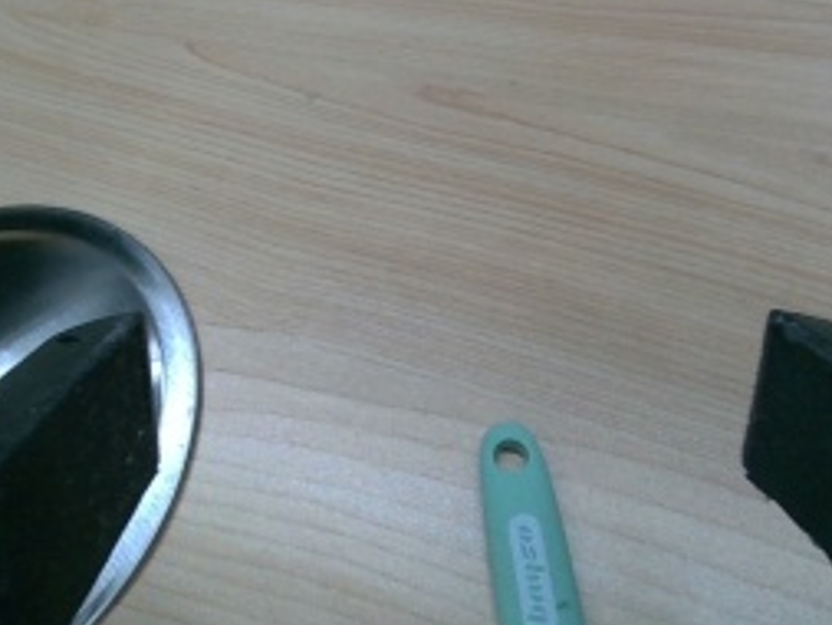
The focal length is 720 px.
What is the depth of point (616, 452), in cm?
16.9
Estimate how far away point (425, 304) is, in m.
0.195
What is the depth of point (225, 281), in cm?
20.8
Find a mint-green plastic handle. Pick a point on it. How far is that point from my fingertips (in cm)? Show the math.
Where the fingertips would meet: at (446, 340), depth ~ 11.2 cm
Mint-green plastic handle: at (537, 574), depth ~ 15.2 cm
Ahead = object depth - fingertip depth = 15.2 - 11.2 = 4.0 cm
Right of the fingertips ~ 2.3 cm
Down from the fingertips ~ 5.2 cm
Straight-line distance = sqrt(ahead**2 + right**2 + down**2) = sqrt(4.0**2 + 2.3**2 + 5.2**2) = 7.0 cm
